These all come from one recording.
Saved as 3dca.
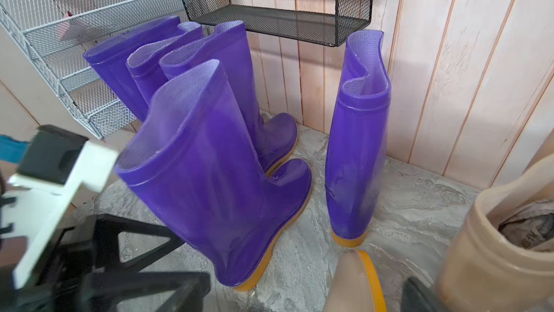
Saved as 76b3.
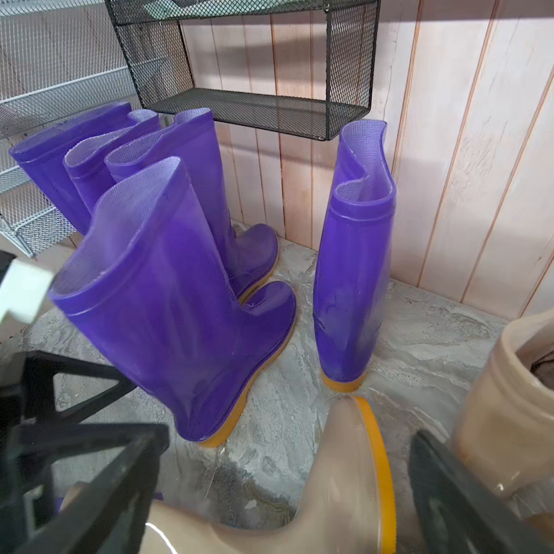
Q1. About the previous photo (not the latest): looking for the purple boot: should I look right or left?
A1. Left

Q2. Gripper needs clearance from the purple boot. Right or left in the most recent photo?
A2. Right

